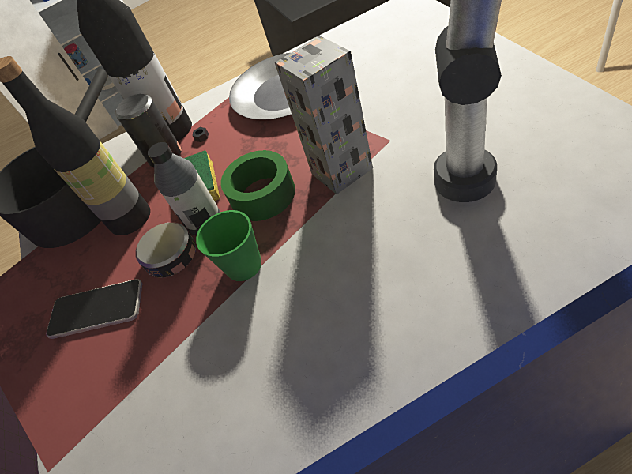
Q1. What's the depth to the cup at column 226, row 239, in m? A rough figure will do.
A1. 0.69 metres

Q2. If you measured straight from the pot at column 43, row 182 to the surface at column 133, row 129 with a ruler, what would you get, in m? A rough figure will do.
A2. 0.23 metres

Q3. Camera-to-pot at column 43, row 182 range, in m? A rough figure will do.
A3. 0.89 metres

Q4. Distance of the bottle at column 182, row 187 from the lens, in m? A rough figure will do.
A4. 0.68 metres

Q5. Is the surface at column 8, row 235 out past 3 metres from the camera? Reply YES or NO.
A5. NO

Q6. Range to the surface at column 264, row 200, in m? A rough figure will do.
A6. 0.71 metres

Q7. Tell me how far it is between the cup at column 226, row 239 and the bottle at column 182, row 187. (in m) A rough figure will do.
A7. 0.10 metres

